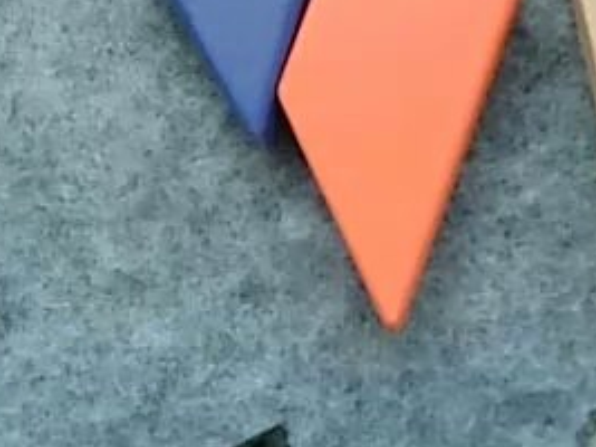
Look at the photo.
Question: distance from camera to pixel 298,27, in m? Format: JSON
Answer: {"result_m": 0.130}

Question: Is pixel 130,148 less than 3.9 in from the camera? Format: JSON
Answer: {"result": false}

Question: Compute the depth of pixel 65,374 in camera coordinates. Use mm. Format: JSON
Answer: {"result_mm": 138}

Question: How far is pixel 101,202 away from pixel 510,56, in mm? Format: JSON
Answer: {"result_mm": 58}

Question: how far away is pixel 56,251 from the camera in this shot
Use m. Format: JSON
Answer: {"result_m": 0.141}

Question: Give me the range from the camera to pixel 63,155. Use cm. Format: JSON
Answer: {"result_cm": 14.3}

